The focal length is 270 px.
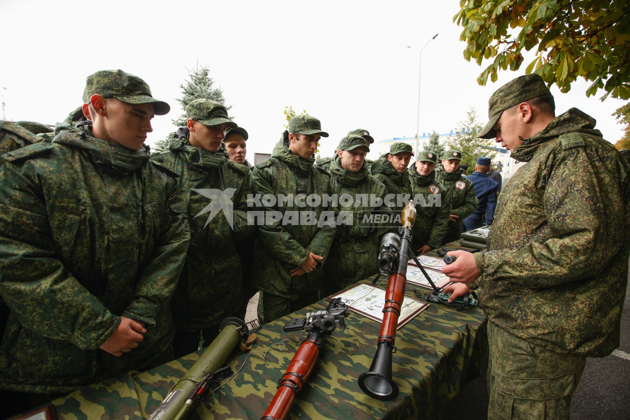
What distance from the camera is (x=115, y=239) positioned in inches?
58.5

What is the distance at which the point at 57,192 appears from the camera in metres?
1.33

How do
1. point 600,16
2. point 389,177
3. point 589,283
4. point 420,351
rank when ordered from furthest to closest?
1. point 389,177
2. point 600,16
3. point 420,351
4. point 589,283

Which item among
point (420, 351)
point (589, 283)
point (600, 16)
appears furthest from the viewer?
point (600, 16)

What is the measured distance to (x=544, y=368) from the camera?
140 centimetres

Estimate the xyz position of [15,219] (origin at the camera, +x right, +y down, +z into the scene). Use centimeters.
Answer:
(-134, 4, 121)

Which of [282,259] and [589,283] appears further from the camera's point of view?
[282,259]

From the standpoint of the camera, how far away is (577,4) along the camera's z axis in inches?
84.1

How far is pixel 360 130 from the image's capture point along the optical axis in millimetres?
4312

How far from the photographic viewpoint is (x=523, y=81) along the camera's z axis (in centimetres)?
155

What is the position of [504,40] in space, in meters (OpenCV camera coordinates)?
(1.82, -1.63, 2.60)

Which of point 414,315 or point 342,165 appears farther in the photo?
point 342,165

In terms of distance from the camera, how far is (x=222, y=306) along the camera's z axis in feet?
8.19

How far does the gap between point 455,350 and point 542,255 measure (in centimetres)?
86

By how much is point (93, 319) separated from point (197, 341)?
1.52m

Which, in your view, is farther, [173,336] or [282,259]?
[282,259]

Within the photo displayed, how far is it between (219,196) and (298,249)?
88 centimetres

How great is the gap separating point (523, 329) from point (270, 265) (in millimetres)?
2059

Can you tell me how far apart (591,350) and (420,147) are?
48.6 m

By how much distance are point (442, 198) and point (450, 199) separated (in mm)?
454

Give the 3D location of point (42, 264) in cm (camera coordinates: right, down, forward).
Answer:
(-123, 25, 122)

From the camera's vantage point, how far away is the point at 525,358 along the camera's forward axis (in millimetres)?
1439

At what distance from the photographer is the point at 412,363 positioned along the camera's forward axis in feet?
5.06
